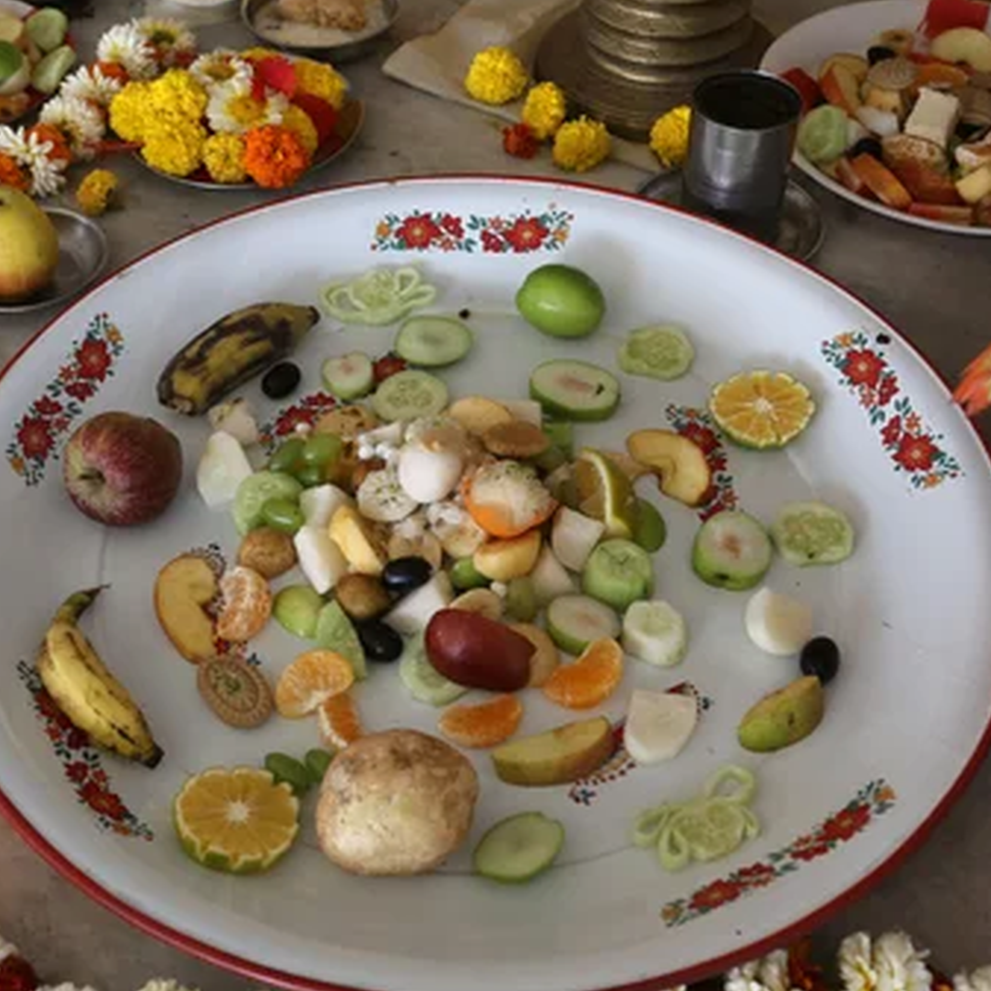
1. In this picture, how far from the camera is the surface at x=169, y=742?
Roughly 40.6 inches.
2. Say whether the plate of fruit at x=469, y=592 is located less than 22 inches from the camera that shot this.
Nope.
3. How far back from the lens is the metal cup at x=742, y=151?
Roughly 46.9 inches.
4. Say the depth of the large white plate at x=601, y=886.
Roughly 38.0 inches.
